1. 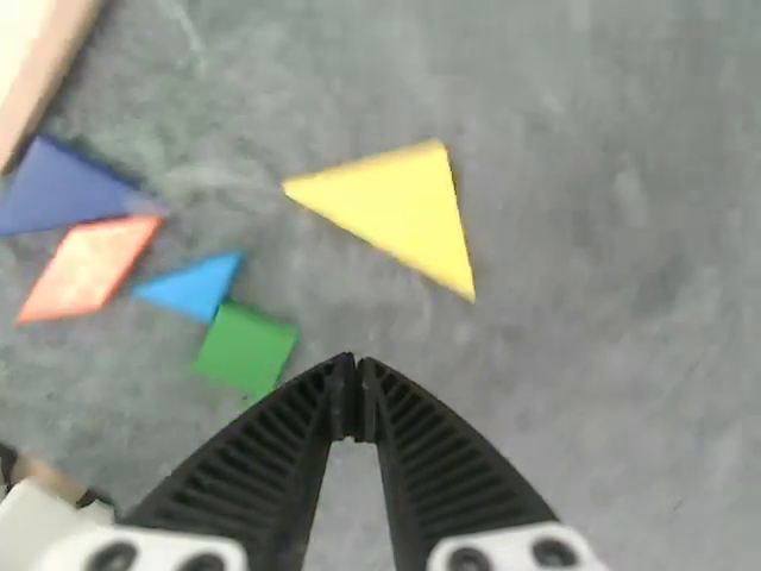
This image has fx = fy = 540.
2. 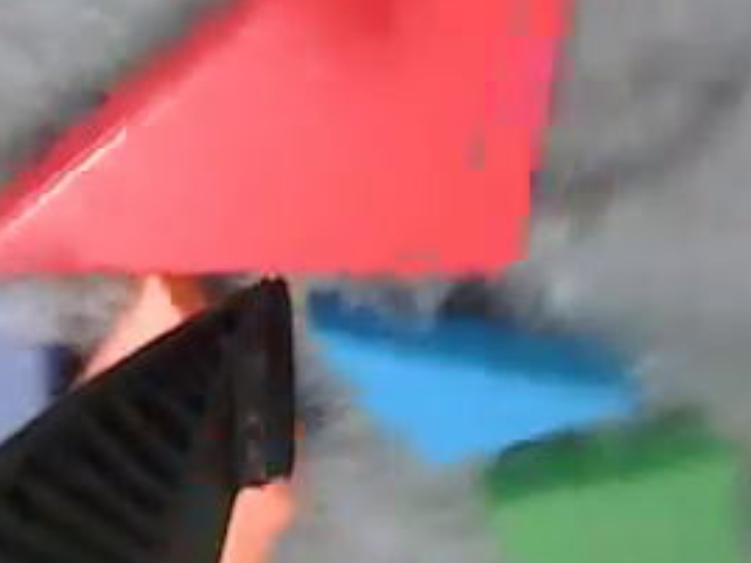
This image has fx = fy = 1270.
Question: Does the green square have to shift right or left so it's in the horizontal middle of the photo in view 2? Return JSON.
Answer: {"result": "left"}

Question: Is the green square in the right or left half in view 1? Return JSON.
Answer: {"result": "left"}

